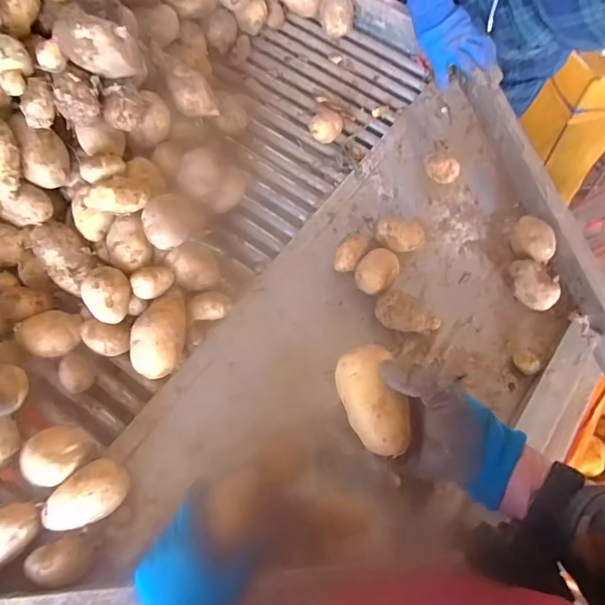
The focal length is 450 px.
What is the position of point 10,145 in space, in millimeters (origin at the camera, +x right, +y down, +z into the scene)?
(-326, -175, 501)

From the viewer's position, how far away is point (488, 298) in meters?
0.62

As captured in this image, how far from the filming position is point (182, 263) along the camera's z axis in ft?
1.82

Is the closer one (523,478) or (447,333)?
(523,478)

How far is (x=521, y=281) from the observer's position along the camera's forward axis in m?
0.60

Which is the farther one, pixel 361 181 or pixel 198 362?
pixel 361 181

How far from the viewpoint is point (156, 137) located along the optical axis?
0.61m

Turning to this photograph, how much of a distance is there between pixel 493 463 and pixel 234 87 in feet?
2.16

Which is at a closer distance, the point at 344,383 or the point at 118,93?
the point at 344,383

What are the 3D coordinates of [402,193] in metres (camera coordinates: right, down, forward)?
(0.150, -0.163, 0.676)

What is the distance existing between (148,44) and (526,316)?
0.65 meters

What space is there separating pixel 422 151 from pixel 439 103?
11.0 cm

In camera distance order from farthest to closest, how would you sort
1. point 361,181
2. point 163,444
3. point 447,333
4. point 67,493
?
point 361,181
point 447,333
point 163,444
point 67,493

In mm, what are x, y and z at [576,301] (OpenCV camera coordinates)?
(364, -1, 601)

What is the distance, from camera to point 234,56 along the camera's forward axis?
76.0 centimetres

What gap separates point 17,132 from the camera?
53.2 cm

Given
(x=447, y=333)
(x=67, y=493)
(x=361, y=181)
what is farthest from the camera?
(x=361, y=181)

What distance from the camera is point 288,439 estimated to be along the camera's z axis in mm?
533

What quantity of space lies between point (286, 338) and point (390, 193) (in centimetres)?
27.7

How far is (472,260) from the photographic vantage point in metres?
0.64

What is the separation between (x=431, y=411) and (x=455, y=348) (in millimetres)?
230

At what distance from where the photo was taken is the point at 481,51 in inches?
27.69

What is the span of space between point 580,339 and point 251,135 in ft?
1.79
